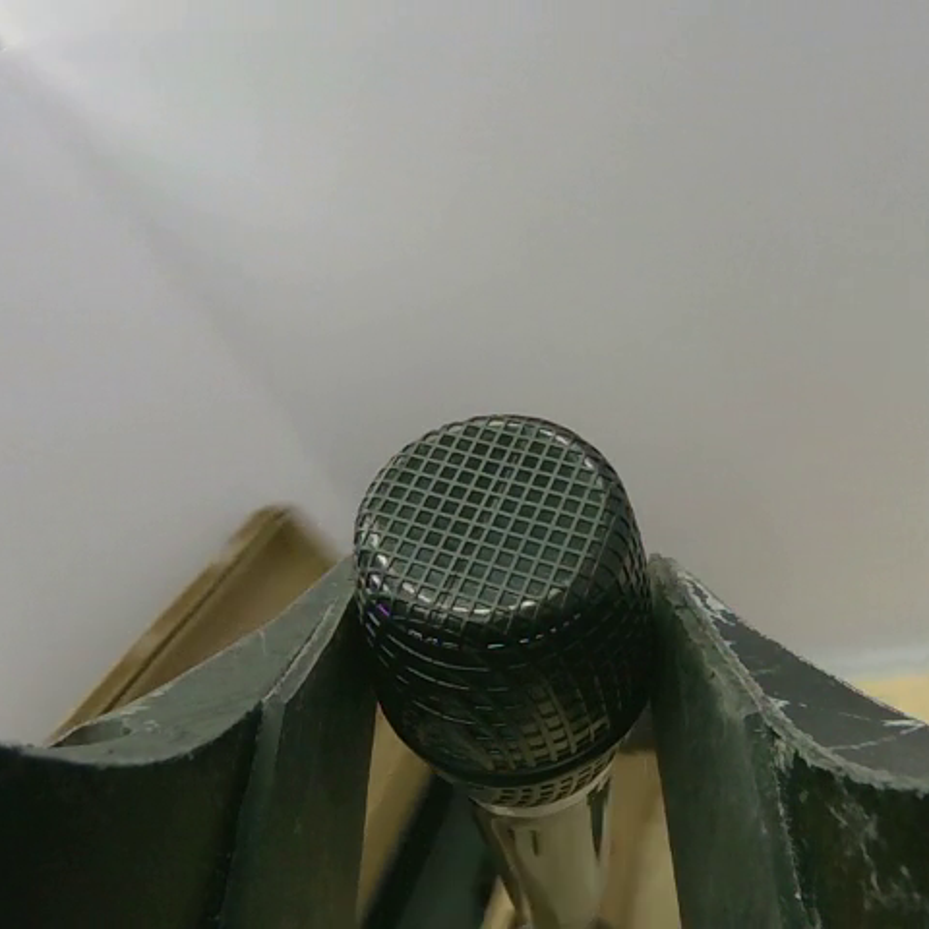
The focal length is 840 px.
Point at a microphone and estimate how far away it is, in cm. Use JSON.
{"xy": [498, 546], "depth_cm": 11.8}
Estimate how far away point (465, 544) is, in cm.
11.9
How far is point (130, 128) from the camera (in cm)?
78.3
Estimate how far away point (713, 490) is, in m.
0.776
